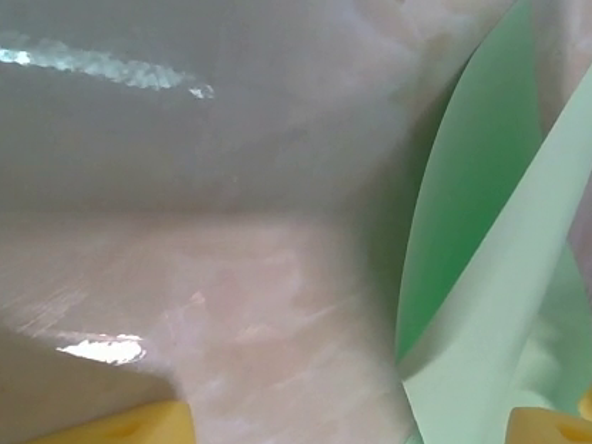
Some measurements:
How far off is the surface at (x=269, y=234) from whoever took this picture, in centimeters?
Maybe 9.6 centimeters.
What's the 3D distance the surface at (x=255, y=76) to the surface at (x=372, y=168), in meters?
Roughly 0.035 meters.
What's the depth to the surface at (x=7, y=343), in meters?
It's about 0.072 meters away.
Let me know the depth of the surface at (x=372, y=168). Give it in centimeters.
10.8 centimeters from the camera.
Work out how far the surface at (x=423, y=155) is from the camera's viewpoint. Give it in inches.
Estimated at 4.7 inches.
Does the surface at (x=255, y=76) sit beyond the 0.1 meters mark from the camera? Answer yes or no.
No.
